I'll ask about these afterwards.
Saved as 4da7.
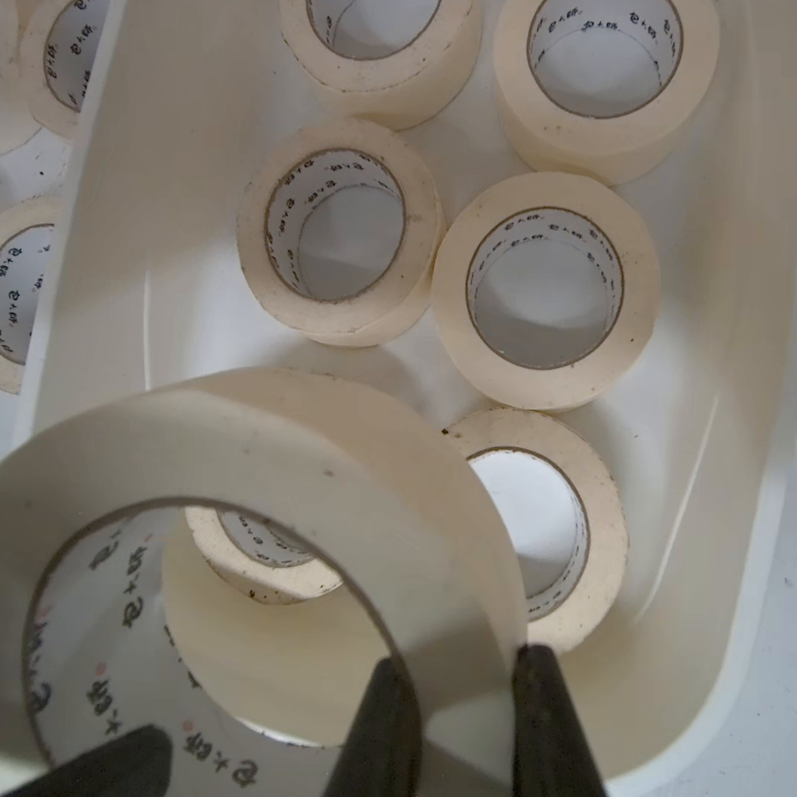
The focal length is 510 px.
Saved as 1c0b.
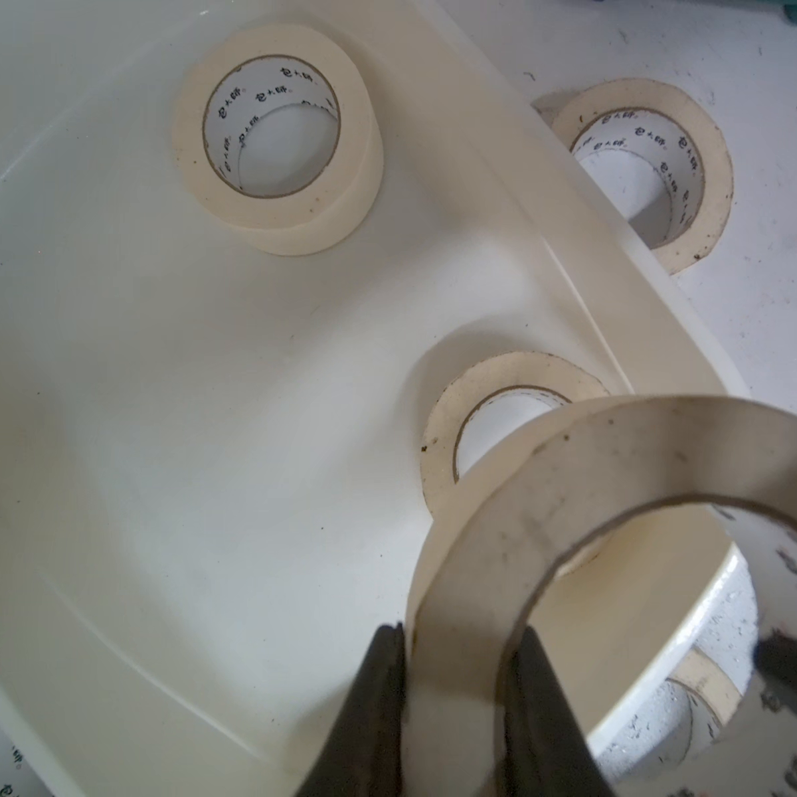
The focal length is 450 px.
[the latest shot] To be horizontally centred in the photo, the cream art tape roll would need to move right.
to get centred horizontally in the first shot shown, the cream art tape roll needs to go left.
